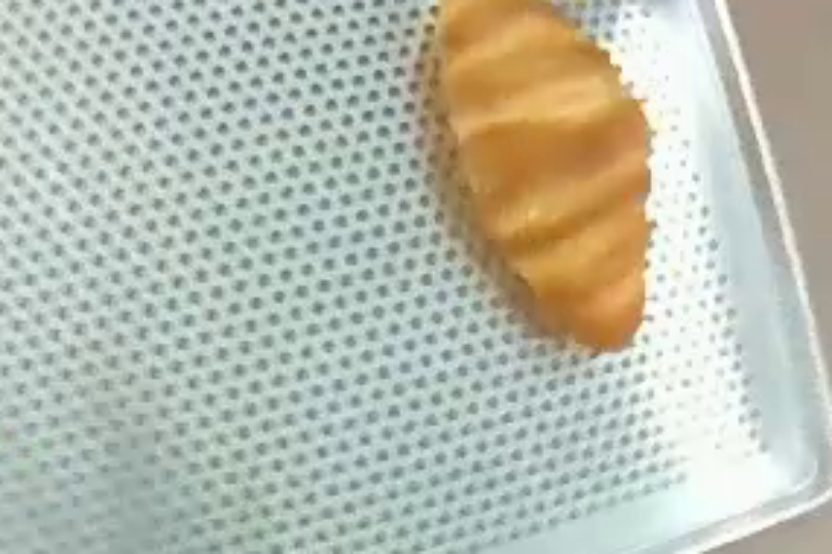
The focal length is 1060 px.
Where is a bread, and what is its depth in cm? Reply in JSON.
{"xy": [547, 118], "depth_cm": 33.3}
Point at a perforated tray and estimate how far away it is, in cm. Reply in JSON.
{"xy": [118, 371], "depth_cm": 35.0}
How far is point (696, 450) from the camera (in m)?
0.396
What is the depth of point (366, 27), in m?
0.372
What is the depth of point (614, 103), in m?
0.339
